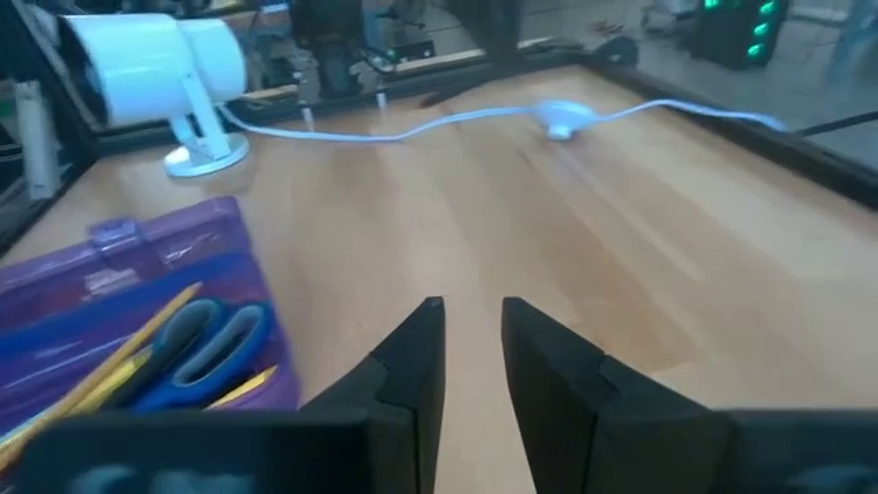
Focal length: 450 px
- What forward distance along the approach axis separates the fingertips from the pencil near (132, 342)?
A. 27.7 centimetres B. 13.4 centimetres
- B
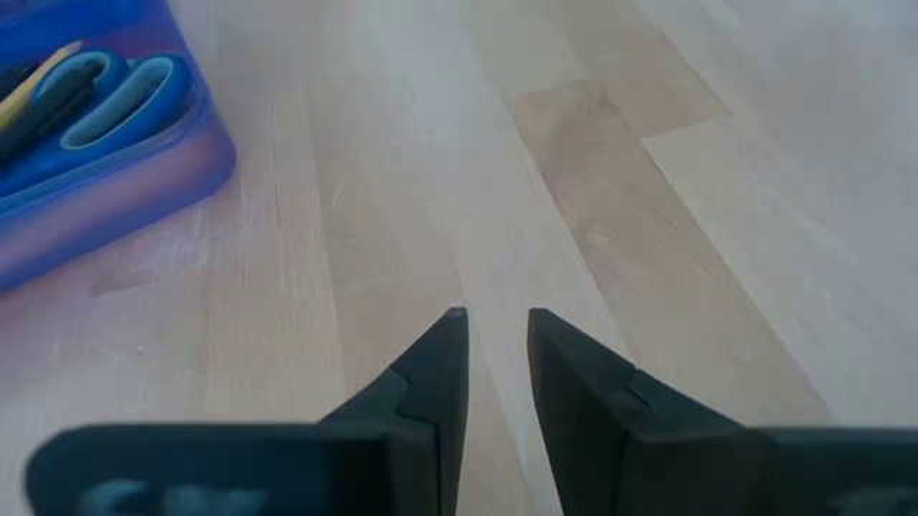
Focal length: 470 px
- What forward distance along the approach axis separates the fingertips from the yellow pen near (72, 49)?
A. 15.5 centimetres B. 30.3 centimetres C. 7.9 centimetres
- A
